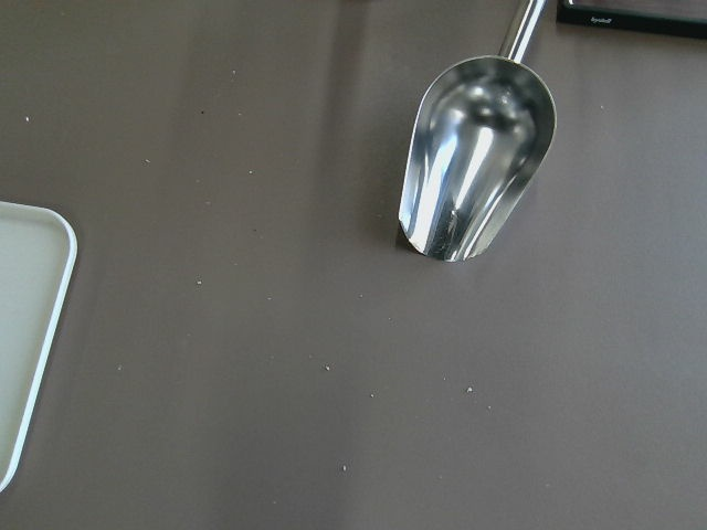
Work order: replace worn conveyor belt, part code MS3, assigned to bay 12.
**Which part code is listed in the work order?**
Part code MS3

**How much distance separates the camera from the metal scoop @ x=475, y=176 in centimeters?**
Around 37.4 centimetres.

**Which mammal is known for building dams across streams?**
The beaver is known for building dams across streams.

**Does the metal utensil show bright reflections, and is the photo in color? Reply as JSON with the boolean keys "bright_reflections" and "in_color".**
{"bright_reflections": true, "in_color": true}

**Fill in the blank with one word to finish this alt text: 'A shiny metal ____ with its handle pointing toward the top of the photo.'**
Scoop

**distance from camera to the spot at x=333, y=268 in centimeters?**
Around 38.7 centimetres.

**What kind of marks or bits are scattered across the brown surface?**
Small pale specks or crumbs are scattered across it.

